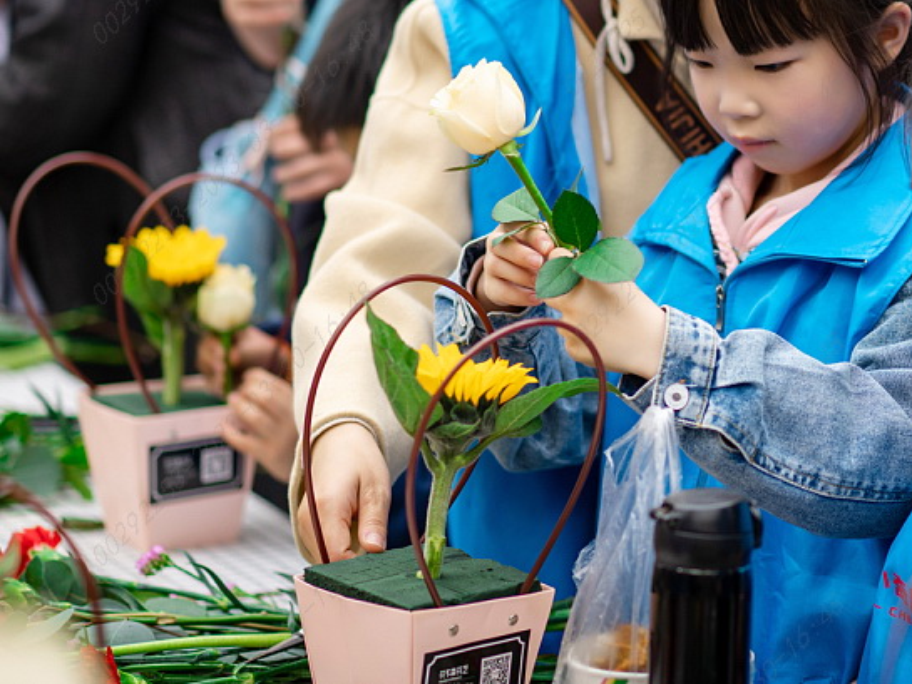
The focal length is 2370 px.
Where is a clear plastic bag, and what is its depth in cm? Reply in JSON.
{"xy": [621, 559], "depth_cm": 134.3}
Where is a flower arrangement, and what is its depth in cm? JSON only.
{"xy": [457, 412], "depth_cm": 135.5}
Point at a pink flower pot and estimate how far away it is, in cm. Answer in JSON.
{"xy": [164, 472], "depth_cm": 179.9}
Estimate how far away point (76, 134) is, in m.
2.46
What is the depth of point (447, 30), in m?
1.67
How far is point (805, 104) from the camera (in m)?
1.50
